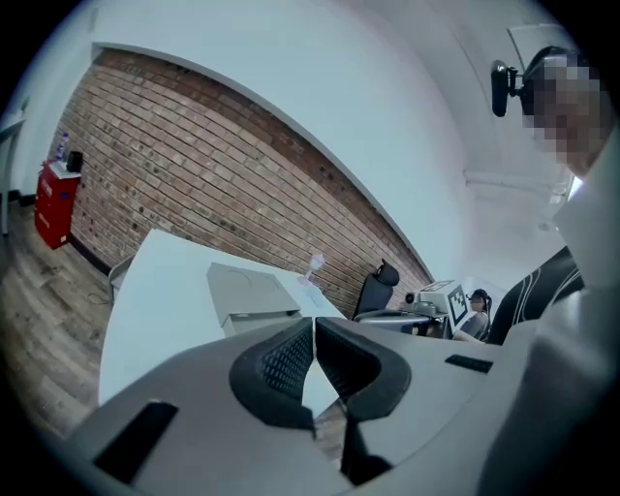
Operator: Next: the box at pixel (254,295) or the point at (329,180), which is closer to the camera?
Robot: The box at pixel (254,295) is the nearer one.
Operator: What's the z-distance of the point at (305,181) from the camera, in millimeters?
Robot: It's about 818 mm away.
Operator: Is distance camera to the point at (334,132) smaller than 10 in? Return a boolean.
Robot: false
